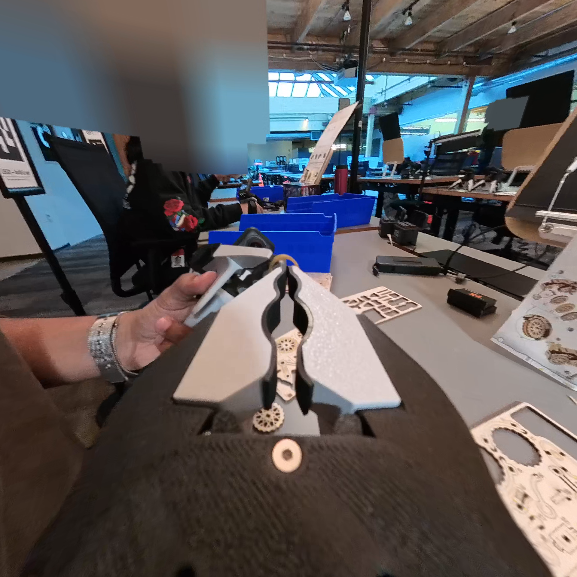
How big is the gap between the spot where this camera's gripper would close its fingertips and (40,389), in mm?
235

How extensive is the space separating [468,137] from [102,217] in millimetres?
2329

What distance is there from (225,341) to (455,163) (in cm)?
329.1

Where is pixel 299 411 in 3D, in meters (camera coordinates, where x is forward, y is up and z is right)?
(0.248, -0.126, 0.011)

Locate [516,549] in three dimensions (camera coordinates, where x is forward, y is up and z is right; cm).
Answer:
(4.1, -4.5, 3.9)

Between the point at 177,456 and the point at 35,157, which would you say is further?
the point at 35,157

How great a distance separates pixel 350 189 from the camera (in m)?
1.699

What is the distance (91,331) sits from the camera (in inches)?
9.30

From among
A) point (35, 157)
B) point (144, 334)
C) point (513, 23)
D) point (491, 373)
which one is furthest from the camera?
point (513, 23)

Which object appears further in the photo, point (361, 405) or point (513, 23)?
point (513, 23)

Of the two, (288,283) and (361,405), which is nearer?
(361,405)

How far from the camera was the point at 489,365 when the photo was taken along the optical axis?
29.1 cm

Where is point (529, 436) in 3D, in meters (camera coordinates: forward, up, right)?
(0.213, -0.130, 0.212)

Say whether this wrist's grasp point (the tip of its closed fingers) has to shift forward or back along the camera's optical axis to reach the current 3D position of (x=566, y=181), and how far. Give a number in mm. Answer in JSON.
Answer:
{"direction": "forward", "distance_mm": 153}

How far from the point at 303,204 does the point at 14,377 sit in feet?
3.219

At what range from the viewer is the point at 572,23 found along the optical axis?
4.804 metres

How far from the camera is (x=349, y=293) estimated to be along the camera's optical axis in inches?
18.54

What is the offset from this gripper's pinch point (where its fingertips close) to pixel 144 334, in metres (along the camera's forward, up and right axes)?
(0.070, -0.057, -0.133)

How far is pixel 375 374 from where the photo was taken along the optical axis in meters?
0.071

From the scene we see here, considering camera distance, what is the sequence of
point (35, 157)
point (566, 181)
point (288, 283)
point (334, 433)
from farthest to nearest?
point (35, 157)
point (566, 181)
point (288, 283)
point (334, 433)

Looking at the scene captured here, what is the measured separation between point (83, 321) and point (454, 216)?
105.11 inches

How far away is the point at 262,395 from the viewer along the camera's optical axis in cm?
7.1

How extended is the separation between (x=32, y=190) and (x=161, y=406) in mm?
1045

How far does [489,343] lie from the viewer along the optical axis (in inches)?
12.88

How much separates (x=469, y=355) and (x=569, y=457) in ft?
0.404

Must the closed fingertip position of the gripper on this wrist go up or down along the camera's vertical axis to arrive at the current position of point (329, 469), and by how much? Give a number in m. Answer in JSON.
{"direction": "down", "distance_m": 0.050}

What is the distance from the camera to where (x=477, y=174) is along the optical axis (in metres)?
1.851
